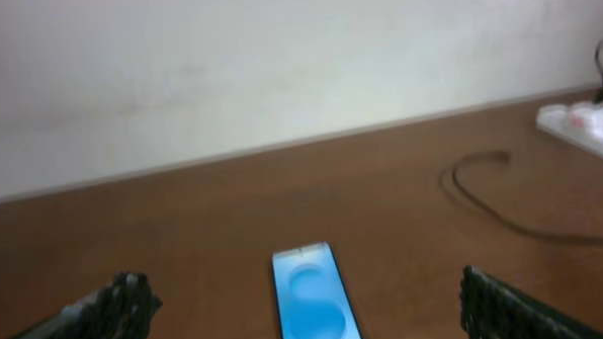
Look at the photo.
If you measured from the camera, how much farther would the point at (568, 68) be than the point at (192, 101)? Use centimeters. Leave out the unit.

10.3

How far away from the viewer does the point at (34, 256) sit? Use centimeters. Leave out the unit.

47.1

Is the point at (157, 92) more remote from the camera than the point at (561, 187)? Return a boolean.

True

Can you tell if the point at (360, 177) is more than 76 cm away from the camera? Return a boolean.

False

